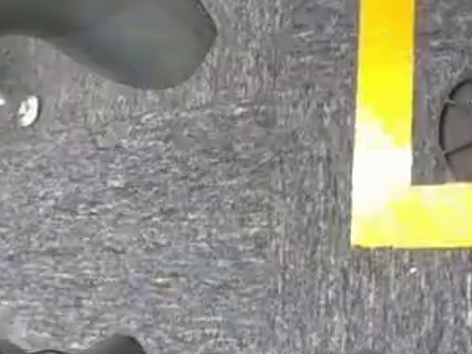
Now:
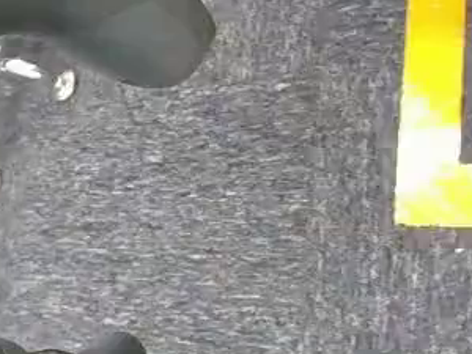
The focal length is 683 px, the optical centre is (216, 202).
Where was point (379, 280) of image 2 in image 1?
[337, 301]
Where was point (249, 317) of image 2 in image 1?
[212, 339]
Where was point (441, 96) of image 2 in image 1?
[393, 120]
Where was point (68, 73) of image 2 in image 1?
[31, 99]
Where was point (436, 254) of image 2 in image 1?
[391, 274]
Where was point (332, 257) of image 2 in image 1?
[291, 278]
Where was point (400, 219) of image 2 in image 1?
[355, 240]
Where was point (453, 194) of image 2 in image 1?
[405, 215]
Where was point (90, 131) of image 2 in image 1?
[53, 156]
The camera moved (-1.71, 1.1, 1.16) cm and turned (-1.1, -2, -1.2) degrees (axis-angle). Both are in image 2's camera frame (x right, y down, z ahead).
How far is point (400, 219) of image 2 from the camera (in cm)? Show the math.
In image 1: (355, 240)
Lens distortion: small
Without the rotation = (355, 240) rotated by (1.1, 2, 1.2) degrees = (379, 230)
Parallax in x = 379 - 400 = -21 px
Pixels from centre = 379 - 216 = 163 px
Depth = (focal length * move right - pixels from centre * move ahead) / parallax = (683 * (-1.71) - 163 * 1.16) / (-21) = (-1167.93 - 189.08) / (-21) = -1357.01 / (-21) = 64.6 cm
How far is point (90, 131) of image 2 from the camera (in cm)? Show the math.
In image 1: (53, 156)
Lens distortion: small
Without the rotation = (53, 156) rotated by (1.1, 2, 1.2) degrees = (79, 140)
Parallax in x = 79 - 90 = -11 px
Pixels from centre = 79 - 216 = -137 px
Depth = (focal length * move right - pixels from centre * move ahead) / parallax = (683 * (-1.71) - (-137) * 1.16) / (-11) = (-1167.93 - (-158.92)) / (-11) = -1009.01 / (-11) = 91.7 cm
